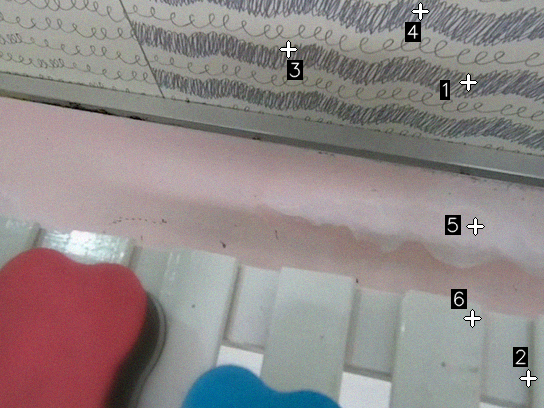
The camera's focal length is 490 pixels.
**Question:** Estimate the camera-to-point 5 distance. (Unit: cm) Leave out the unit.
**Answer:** 42.5

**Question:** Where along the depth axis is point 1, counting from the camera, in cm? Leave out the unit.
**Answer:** 41.0

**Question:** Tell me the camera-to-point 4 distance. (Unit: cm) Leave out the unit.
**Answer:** 36.5

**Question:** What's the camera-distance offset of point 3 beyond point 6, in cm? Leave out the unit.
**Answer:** 31.2

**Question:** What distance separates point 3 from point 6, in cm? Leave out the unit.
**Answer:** 34.6

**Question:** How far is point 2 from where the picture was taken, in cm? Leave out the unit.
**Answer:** 11.2

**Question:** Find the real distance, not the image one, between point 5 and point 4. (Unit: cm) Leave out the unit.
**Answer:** 17.0

